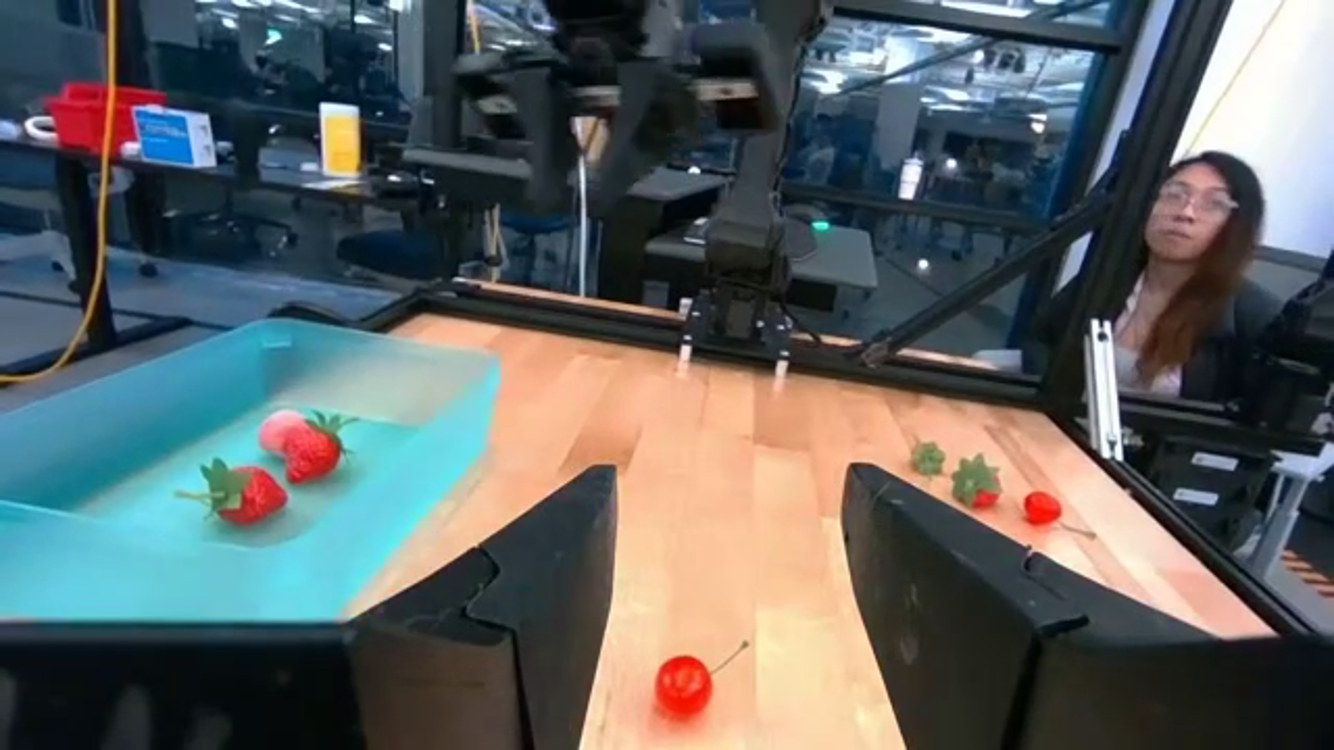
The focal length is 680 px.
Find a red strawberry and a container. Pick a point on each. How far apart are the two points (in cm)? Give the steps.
Red strawberry: pixel (246, 496), depth: about 37.0 cm
Container: pixel (117, 553), depth: about 27.0 cm
Difference in the image plane: about 1.2 cm
Depth difference = 37.0 - 27.0 = 10.0 cm
Straight-line distance = sqrt(difference in the image plane^2 + depth difference^2) = sqrt(1.2^2 + 10.0^2) = 10.1 cm
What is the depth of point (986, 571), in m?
0.07
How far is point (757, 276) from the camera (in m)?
0.73
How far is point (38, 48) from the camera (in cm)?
298.1
